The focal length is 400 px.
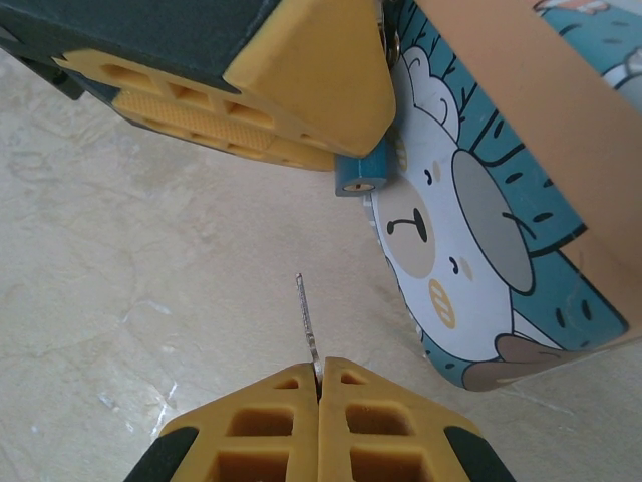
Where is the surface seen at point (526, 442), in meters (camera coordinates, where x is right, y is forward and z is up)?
(0.075, 0.141, -0.073)

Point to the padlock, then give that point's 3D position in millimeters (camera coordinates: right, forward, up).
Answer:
(358, 172), at (10, 94, 16)

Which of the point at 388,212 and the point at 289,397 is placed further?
the point at 388,212

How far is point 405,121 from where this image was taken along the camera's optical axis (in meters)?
0.098

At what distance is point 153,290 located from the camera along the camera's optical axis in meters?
0.199

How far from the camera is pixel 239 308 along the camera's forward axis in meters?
0.185

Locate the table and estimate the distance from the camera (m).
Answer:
[120, 281], 0.205 m

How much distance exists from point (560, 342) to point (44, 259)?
25.0 centimetres

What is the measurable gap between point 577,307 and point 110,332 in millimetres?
198

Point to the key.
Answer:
(308, 325)

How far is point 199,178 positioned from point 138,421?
0.125 metres

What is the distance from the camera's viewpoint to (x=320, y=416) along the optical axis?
67mm

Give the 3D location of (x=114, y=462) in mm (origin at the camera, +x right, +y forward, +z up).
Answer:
(-88, 169, -96)

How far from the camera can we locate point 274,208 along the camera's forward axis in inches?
7.98

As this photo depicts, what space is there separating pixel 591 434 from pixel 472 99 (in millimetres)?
133

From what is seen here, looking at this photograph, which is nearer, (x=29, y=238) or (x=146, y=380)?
(x=146, y=380)

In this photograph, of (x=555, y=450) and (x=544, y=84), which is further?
(x=555, y=450)

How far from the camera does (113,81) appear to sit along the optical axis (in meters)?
0.080

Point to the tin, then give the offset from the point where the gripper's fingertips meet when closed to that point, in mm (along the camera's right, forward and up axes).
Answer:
[482, 190], offset (31, -17, 43)

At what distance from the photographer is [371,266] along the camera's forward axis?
180 mm

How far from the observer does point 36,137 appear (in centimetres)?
26.5
